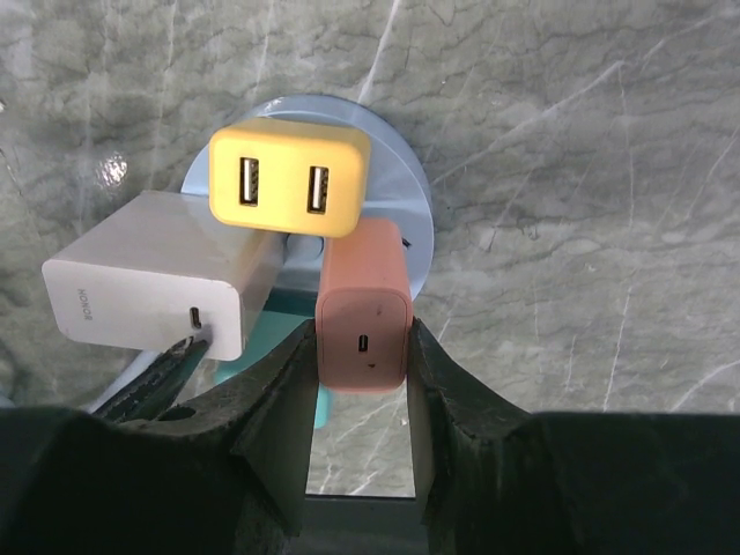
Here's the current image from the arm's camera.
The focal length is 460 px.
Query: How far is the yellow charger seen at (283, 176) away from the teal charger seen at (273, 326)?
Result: 7.2 centimetres.
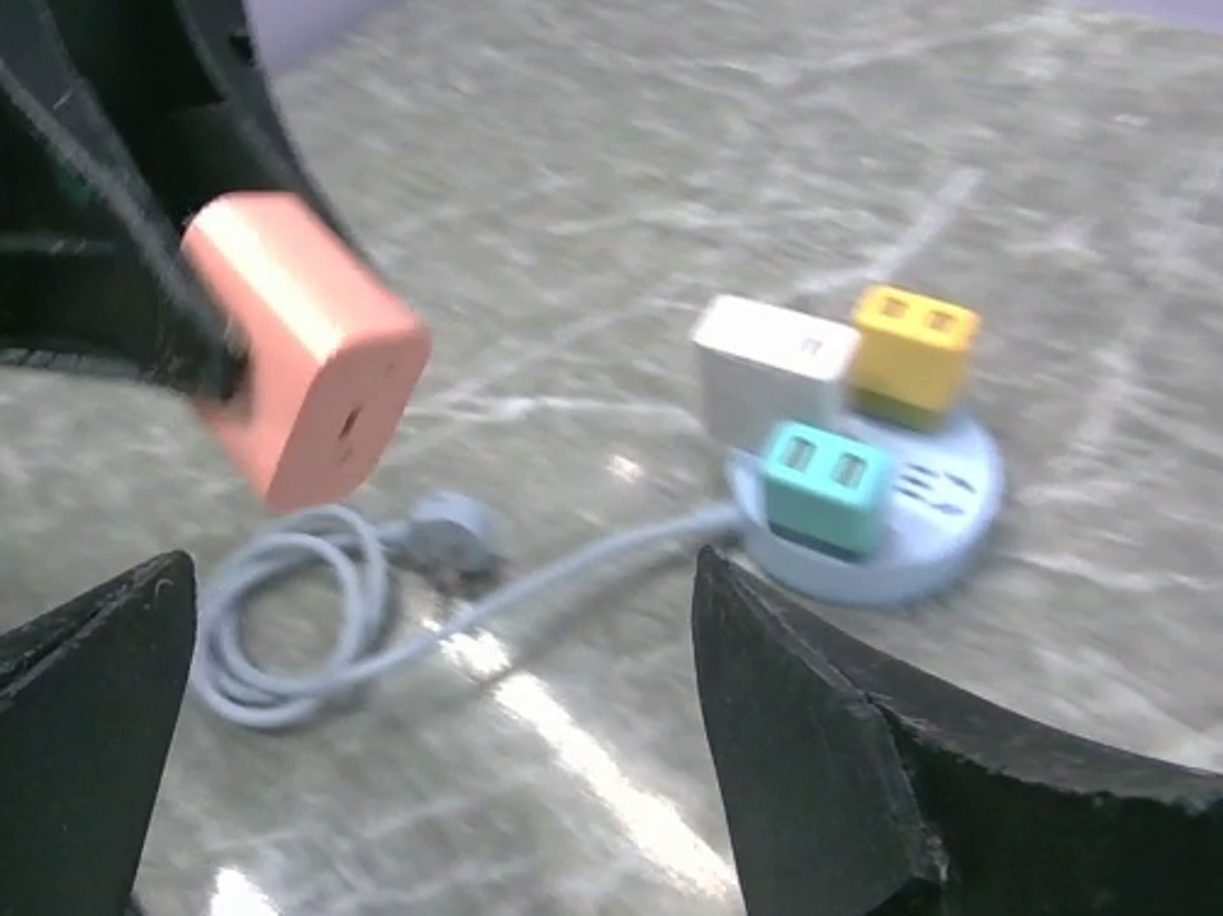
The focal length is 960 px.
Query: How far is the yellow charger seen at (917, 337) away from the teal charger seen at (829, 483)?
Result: 7.4 centimetres.
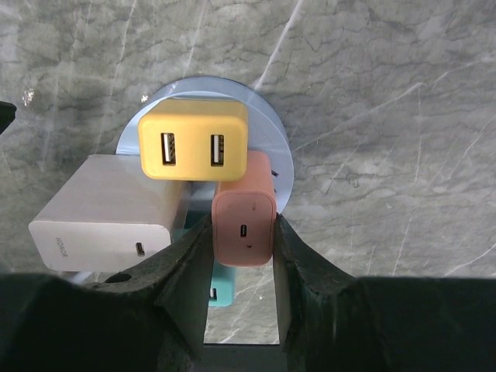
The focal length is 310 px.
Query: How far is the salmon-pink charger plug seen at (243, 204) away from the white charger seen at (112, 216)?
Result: 5.2 centimetres.
